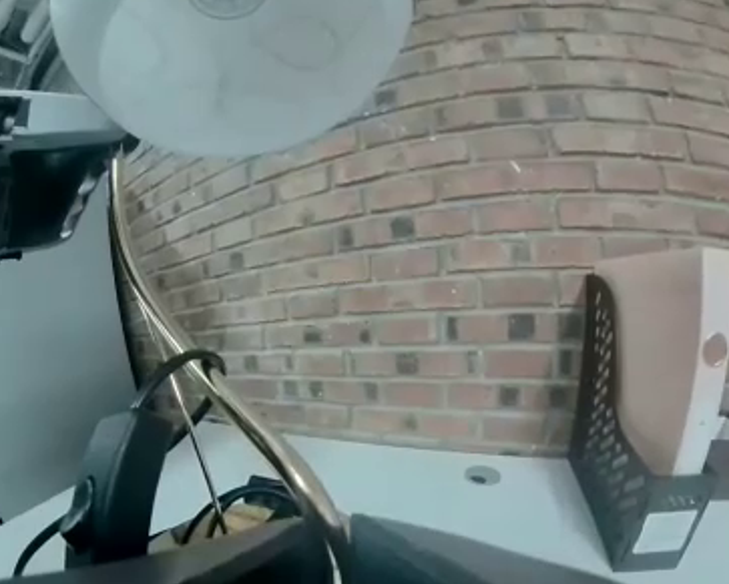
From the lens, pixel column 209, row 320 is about 69 centimetres away.
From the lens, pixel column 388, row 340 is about 54 centimetres away.
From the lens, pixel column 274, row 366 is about 63 centimetres away.
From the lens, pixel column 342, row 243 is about 56 centimetres away.
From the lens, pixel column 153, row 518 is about 32 centimetres away.
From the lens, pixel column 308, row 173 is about 58 centimetres away.
